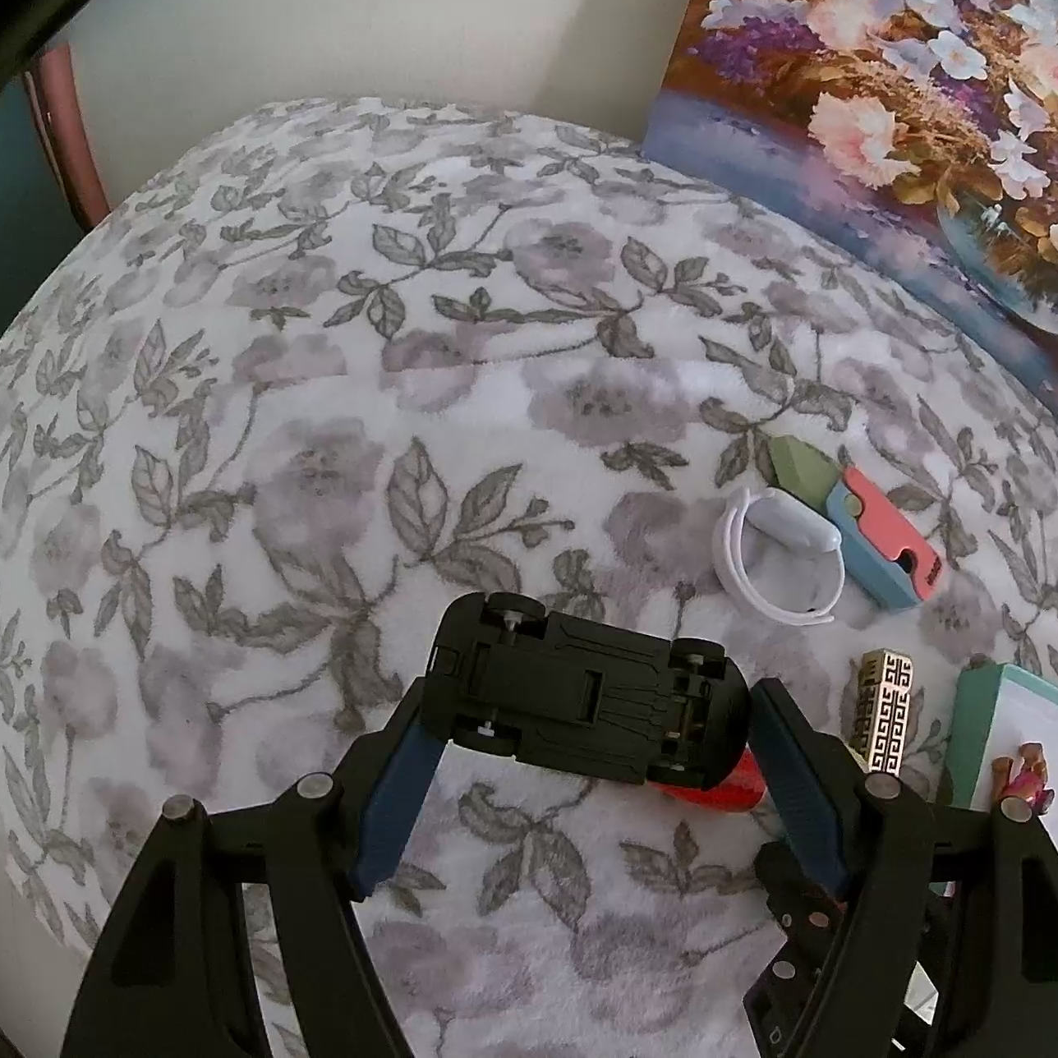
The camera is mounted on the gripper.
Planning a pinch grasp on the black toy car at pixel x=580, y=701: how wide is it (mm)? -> I'd estimate 33 mm.
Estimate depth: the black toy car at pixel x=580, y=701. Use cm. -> Close to 10.1 cm.
